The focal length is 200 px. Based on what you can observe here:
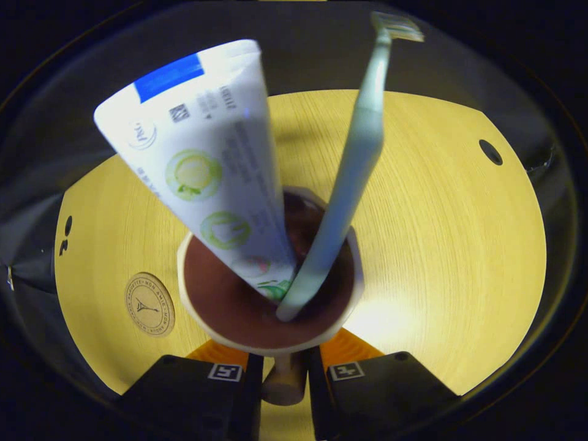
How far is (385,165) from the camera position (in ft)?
0.62

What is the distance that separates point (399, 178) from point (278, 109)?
189 millimetres

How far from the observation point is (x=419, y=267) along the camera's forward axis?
0.502 ft

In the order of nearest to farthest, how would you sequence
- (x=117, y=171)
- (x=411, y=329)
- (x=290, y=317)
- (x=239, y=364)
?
(x=239, y=364) < (x=290, y=317) < (x=411, y=329) < (x=117, y=171)

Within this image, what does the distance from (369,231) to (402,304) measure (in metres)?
0.09

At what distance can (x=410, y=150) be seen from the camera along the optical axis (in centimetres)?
19.4

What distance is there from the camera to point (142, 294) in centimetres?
16.7

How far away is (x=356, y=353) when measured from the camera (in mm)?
76

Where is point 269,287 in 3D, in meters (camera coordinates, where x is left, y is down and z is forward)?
(0.012, 0.038, 0.093)

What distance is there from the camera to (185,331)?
15.1 cm

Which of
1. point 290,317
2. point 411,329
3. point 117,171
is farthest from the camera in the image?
point 117,171

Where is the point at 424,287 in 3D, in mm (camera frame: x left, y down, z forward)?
(-124, 70, 146)

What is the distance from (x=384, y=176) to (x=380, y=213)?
0.05 metres

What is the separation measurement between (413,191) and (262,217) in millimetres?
181

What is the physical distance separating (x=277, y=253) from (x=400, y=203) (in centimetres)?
15.3

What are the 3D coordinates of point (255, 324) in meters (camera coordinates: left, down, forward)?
(0.020, 0.066, 0.094)

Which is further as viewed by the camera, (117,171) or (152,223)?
(117,171)

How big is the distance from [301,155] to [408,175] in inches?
4.76

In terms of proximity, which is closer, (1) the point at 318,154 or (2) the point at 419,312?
(2) the point at 419,312

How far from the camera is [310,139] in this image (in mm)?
211

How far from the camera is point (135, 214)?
206mm

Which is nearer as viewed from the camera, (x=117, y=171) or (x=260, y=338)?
(x=260, y=338)

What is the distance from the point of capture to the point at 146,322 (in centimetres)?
15.4
